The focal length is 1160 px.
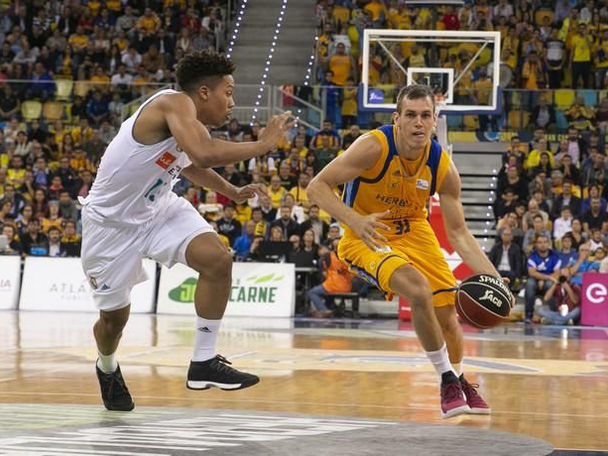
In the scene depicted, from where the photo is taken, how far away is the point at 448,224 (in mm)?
7369

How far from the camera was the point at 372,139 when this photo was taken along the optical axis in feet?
23.6

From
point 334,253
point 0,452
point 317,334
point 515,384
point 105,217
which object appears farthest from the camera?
point 334,253

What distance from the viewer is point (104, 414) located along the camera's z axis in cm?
654

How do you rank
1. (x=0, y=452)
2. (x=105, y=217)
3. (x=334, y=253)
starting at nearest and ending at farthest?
(x=0, y=452) < (x=105, y=217) < (x=334, y=253)

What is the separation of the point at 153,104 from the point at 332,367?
3.99m

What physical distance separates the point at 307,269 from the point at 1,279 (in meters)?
4.81

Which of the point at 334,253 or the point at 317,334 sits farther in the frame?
the point at 334,253

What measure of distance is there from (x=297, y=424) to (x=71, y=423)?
1190 mm

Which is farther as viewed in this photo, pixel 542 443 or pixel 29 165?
pixel 29 165

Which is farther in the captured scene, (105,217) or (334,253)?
(334,253)

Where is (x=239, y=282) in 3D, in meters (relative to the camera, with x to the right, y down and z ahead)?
(-0.97, 0.81, 17.35)

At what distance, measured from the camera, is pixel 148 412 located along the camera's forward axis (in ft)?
21.8

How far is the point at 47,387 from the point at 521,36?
17222mm

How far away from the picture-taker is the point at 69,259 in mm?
17855

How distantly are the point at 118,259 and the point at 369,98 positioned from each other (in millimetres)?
12870

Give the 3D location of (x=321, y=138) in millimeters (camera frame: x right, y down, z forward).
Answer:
(316, -1590, 20486)

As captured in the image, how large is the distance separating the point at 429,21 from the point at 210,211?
614cm

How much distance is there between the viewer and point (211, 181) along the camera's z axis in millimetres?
6942

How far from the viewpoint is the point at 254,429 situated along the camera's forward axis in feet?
19.5

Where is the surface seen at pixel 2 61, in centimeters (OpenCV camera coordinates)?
(-652, -359, 2498)

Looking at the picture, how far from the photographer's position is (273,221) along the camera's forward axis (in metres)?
18.2

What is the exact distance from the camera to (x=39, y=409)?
6.68 metres
